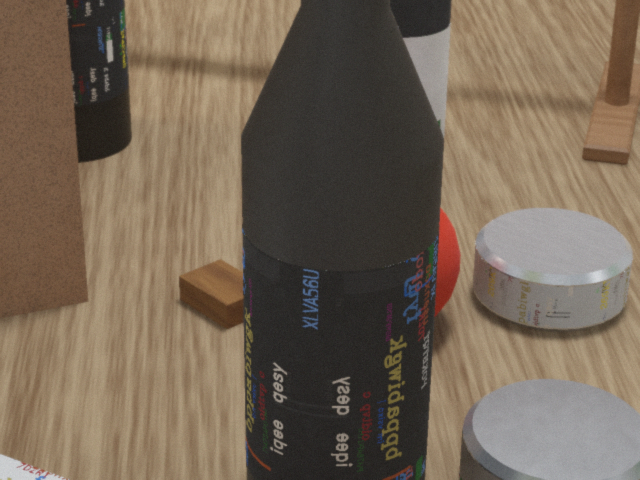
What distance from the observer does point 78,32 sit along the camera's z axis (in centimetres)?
91.2

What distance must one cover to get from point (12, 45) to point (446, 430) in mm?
283

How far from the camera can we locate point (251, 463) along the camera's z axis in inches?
23.51

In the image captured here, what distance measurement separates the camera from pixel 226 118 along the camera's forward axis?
1.020 metres

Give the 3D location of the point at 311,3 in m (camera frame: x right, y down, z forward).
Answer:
(-0.003, -0.083, 0.508)

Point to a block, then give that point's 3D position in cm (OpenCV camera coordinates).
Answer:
(215,292), at (-5.6, 2.8, 77.7)

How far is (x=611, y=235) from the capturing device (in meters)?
0.798

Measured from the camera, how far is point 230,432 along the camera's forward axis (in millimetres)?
693

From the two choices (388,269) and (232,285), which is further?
(232,285)

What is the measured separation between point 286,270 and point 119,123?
0.452 m

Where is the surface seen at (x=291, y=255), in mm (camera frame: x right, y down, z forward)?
(-10, 6, 530)

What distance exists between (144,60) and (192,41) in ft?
0.177

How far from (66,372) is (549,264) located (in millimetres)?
258

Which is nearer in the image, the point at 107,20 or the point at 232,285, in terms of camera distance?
the point at 232,285

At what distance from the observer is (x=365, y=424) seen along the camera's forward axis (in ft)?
1.841

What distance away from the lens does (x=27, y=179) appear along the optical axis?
75.1 cm

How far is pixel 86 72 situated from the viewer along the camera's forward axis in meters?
0.926

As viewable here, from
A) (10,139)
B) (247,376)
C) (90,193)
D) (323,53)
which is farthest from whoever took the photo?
(90,193)
